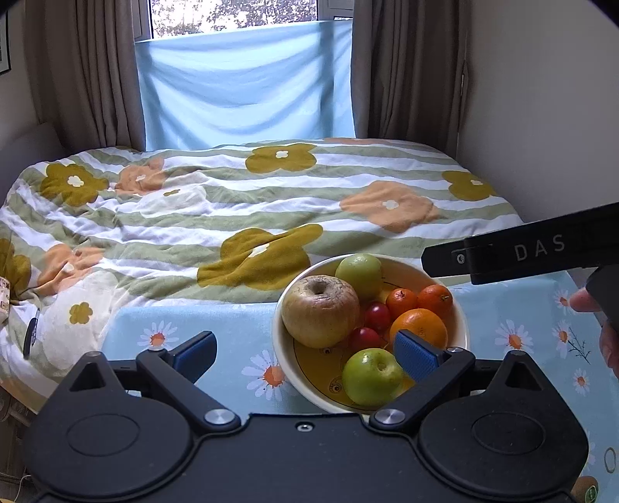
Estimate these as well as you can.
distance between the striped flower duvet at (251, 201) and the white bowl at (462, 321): 725 millimetres
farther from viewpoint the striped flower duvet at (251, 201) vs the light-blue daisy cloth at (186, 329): The striped flower duvet
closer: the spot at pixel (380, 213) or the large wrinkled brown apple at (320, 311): The large wrinkled brown apple at (320, 311)
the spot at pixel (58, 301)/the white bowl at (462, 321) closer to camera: The white bowl at (462, 321)
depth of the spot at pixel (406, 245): 687 millimetres
